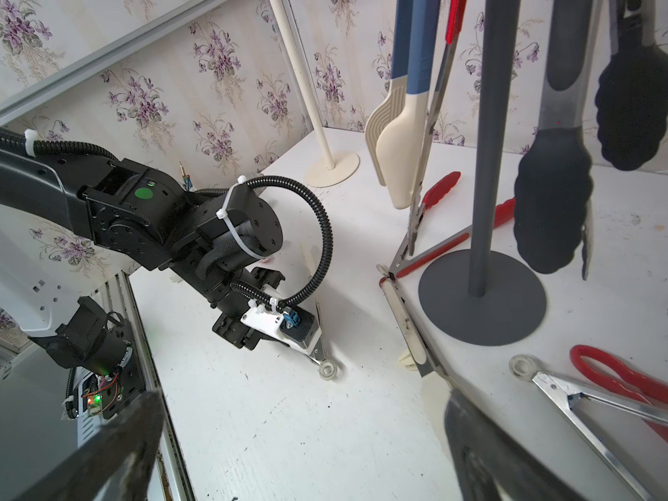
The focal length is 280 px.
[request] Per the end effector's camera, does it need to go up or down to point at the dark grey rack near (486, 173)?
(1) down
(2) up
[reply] (2)
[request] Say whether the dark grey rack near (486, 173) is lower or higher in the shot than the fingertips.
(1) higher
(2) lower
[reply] (1)
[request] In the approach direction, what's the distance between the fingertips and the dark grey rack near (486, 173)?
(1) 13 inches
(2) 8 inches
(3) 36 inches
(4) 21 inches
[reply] (2)
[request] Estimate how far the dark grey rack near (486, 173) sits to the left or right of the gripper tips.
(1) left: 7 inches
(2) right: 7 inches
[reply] (2)
